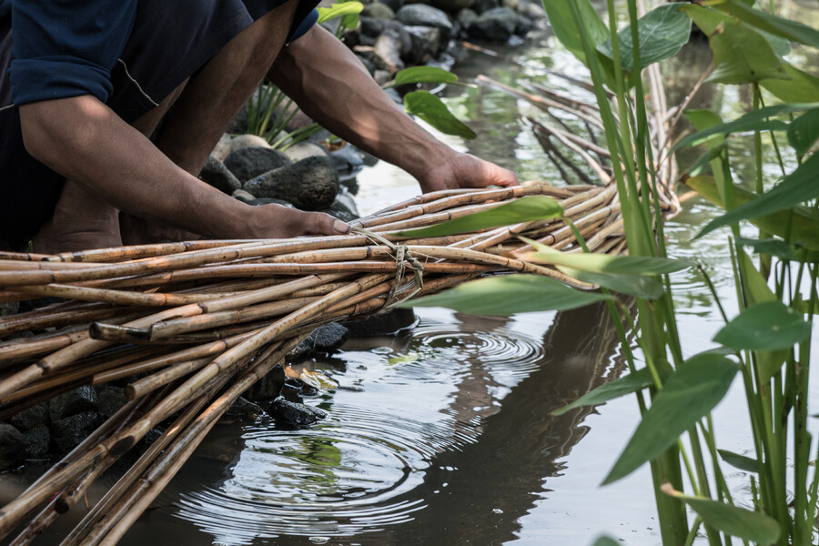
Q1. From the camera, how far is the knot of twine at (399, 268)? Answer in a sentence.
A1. In camera coordinates, the knot of twine at (399, 268) has a depth of 178.1 cm.

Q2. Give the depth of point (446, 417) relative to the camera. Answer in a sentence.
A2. The range from the camera to point (446, 417) is 202.0 cm.

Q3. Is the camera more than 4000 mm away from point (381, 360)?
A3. no

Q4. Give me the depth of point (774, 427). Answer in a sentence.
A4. The distance from the camera to point (774, 427) is 139.1 cm.

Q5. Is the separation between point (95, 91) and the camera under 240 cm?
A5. yes

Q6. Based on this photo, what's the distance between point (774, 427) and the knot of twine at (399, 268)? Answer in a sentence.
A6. Taking depth into account, point (774, 427) and the knot of twine at (399, 268) are 58.3 cm apart.

